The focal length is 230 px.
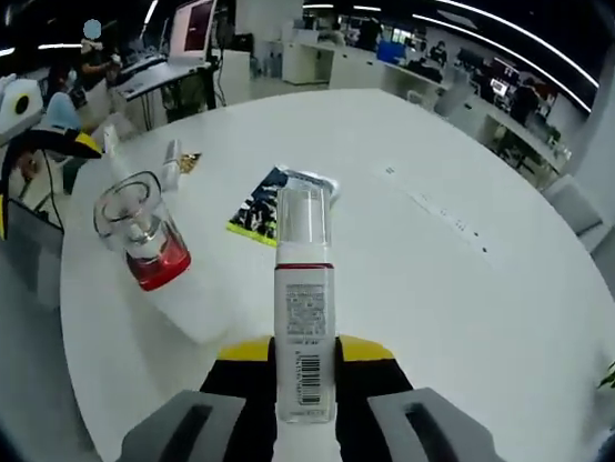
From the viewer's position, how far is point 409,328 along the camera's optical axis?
8.85 inches

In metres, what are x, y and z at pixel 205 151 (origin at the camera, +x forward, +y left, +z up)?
(0.419, 0.202, 0.158)

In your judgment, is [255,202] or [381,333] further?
[255,202]

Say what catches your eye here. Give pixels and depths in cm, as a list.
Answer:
- desk [423, 268]: 28.0 cm
- flat sachet [258, 207]: 32.4 cm
- bottle [142, 233]: 9.3 cm
- white tube [303, 333]: 9.8 cm

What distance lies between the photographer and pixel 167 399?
0.150m

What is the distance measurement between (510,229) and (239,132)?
62.7 centimetres

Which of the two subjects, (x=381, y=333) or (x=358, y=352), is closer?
(x=358, y=352)

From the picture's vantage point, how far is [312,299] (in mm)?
103

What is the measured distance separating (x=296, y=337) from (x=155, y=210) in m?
0.087

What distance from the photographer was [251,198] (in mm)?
335

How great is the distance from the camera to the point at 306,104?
631 mm

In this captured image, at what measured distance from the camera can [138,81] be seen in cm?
47.0

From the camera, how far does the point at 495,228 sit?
1.158 feet

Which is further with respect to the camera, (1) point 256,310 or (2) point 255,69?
(2) point 255,69

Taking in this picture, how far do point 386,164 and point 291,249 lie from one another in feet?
1.284

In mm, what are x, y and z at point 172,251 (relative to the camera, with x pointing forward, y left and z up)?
(113, 74, -11)

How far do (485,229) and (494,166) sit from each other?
0.402 metres

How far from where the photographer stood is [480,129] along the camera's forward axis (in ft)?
4.858
